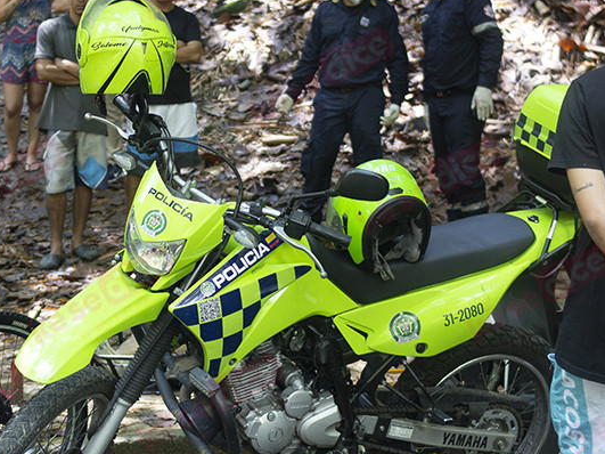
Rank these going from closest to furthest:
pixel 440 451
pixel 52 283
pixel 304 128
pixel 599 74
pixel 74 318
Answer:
pixel 599 74
pixel 74 318
pixel 440 451
pixel 52 283
pixel 304 128

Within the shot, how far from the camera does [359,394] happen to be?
3.58 m

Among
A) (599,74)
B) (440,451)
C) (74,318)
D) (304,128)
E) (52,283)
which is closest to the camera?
(599,74)

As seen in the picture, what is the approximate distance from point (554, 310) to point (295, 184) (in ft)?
11.4

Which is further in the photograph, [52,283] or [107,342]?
[52,283]

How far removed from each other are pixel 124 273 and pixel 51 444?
71 cm

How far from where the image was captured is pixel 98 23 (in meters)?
3.26

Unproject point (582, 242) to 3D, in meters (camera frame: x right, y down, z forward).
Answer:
(0.92, 0.05, 2.76)

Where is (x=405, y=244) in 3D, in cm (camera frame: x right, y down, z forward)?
(43, 7, 353)

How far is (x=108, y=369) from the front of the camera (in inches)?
143

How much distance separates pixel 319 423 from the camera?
11.3 feet

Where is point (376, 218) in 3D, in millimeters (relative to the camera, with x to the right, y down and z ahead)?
(292, -34, 3314)

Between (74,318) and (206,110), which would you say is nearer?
(74,318)

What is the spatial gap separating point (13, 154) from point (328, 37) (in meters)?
3.52

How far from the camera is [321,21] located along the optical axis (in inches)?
249

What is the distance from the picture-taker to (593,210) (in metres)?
2.50

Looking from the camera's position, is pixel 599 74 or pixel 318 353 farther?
pixel 318 353

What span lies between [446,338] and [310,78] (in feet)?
11.0

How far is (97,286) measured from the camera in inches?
130

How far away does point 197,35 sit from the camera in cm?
633

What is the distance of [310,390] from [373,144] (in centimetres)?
311

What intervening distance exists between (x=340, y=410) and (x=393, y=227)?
79 centimetres

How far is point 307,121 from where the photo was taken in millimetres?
7987
